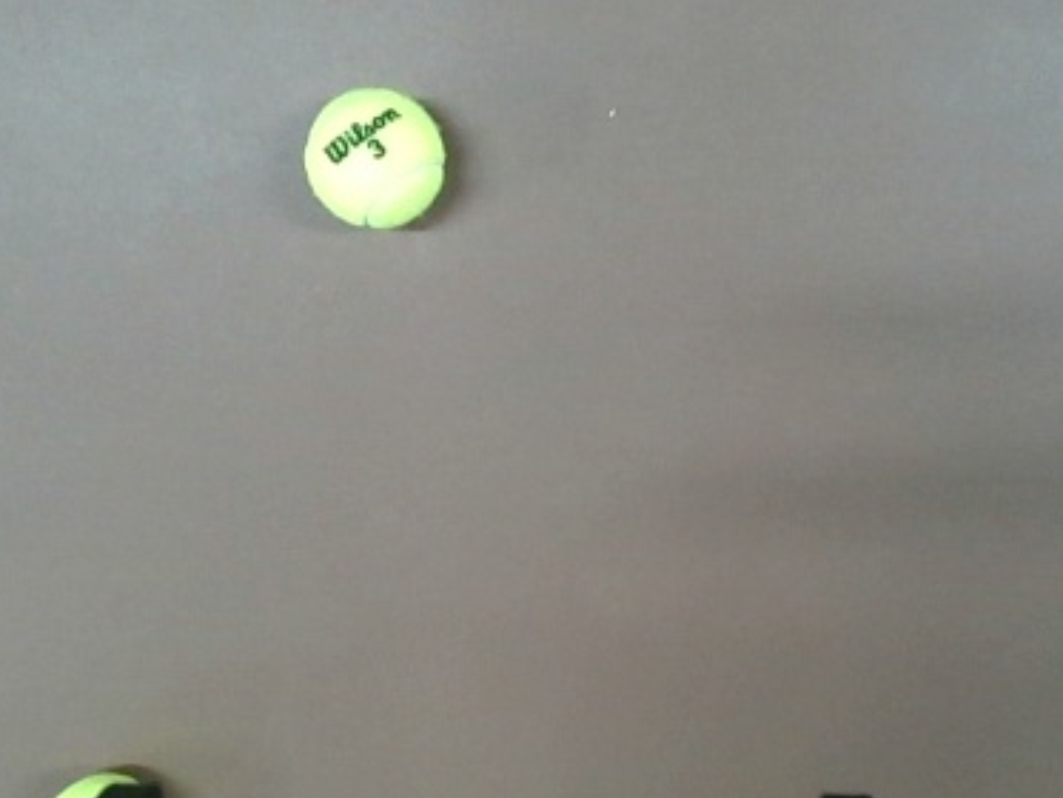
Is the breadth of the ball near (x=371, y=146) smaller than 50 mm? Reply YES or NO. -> NO
